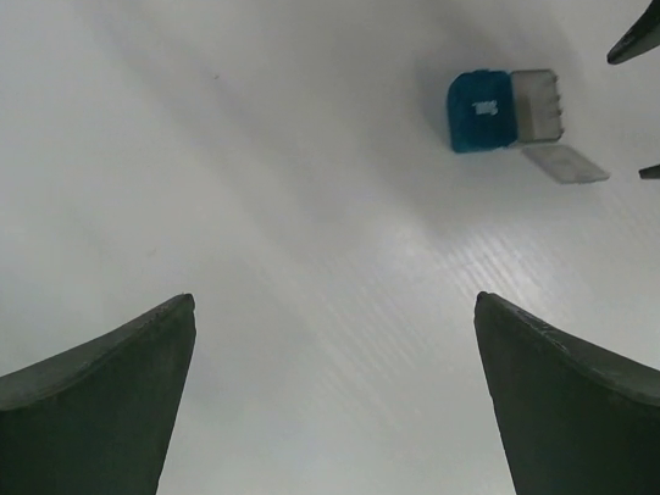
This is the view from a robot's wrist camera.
the spot at <20, 65> vs the spot at <582, 374> farther ... the spot at <20, 65>
the containers near <502, 111> distance from viewpoint ... 10 inches
viewer distance to the spot at <619, 251> ... 11 inches
